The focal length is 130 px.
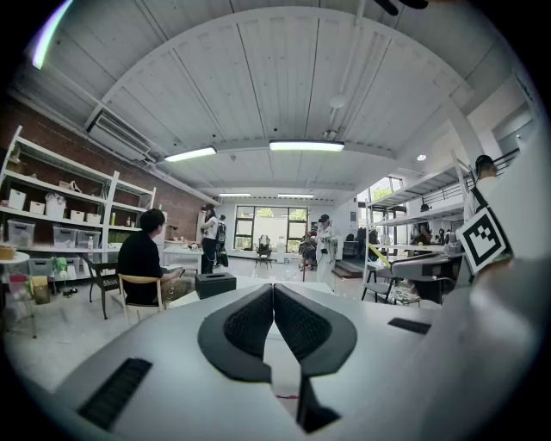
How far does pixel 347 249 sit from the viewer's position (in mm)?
4848

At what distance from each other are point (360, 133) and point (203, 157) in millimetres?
3288

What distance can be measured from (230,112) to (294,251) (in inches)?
179.91

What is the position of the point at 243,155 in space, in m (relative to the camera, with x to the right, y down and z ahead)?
(-0.686, -1.485, 2.694)

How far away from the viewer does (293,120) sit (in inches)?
66.86

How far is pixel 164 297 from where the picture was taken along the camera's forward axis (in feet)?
2.793

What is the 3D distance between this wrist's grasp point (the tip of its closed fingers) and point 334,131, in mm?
2058

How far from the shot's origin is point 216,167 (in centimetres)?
318.4

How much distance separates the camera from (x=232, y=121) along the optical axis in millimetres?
1719

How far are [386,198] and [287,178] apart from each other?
2696 millimetres

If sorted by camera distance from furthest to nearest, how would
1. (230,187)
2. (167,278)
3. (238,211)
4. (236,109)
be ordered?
1. (238,211)
2. (230,187)
3. (236,109)
4. (167,278)

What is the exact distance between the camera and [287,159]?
2.824 meters

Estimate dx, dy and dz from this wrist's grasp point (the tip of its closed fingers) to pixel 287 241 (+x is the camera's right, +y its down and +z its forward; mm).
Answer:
(502, 721, 4789)

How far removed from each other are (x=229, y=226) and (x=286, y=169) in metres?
3.140

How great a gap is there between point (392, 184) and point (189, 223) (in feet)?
31.205

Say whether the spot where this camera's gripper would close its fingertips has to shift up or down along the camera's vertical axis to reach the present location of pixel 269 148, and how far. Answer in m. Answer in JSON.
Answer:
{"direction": "up", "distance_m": 1.338}

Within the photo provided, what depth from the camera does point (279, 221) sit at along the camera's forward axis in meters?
4.974

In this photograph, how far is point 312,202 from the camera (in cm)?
504.0

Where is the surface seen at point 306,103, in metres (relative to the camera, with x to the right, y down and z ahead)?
(0.450, -1.600, 1.377)

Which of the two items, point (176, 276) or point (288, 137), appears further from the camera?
point (288, 137)

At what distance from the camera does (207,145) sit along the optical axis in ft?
7.435

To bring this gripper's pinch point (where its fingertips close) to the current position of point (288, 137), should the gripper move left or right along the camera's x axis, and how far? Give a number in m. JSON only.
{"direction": "right", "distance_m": 0.264}

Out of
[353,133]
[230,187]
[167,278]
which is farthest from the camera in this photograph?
[230,187]

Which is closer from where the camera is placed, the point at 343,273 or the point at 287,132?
the point at 287,132

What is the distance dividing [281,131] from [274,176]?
1.759 m

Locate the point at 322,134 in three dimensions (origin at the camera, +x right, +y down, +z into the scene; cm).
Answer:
(84.7, -151.2, 194.0)

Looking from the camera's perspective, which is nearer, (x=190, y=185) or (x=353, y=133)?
(x=353, y=133)
